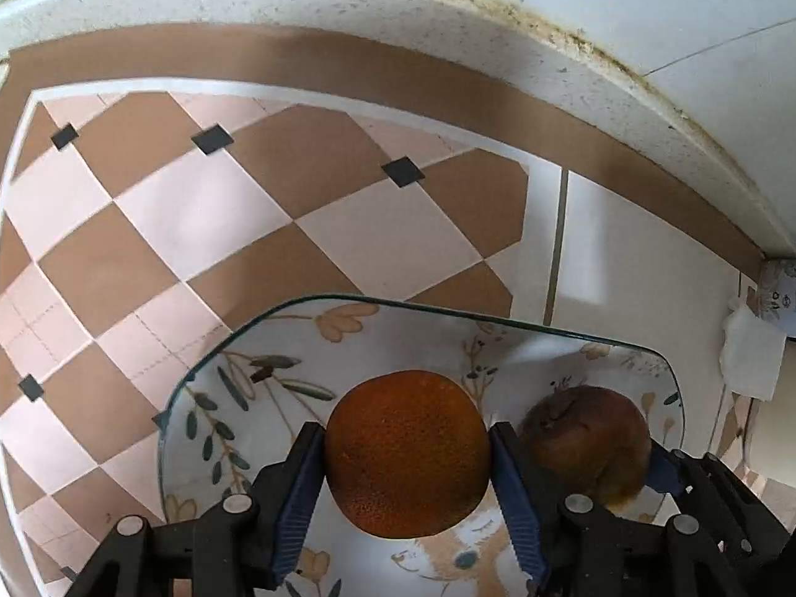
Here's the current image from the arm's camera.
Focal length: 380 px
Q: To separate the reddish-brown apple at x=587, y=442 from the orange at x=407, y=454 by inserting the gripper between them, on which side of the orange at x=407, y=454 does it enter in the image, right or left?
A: right
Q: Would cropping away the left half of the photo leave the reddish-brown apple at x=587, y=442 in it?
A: yes
